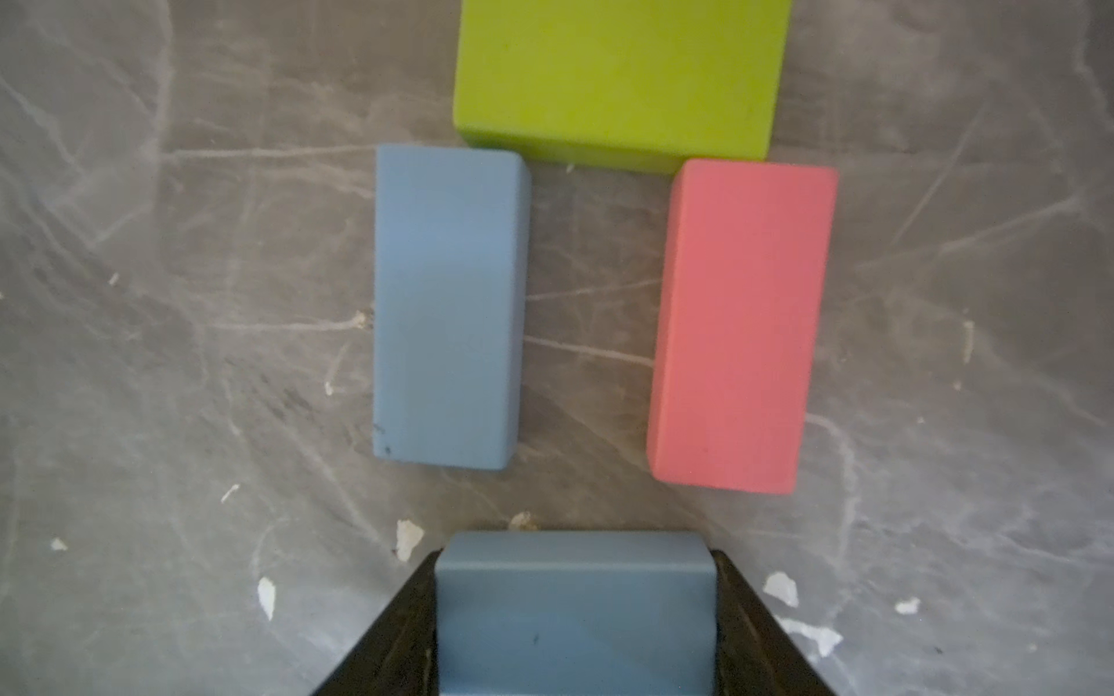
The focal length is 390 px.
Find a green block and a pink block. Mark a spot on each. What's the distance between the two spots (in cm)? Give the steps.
Green block: at (621, 79), depth ~ 7.1 cm
Pink block: at (744, 326), depth ~ 7.5 cm
Difference in the image plane ~ 4.8 cm
Depth difference = 7.5 - 7.1 = 0.4 cm
Straight-line distance = sqrt(difference in the image plane**2 + depth difference**2) = sqrt(4.8**2 + 0.4**2) = 4.8 cm
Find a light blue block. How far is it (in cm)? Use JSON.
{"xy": [573, 613], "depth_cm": 7.8}
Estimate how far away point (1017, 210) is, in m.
0.083
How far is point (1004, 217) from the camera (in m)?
0.083
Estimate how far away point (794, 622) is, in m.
0.096
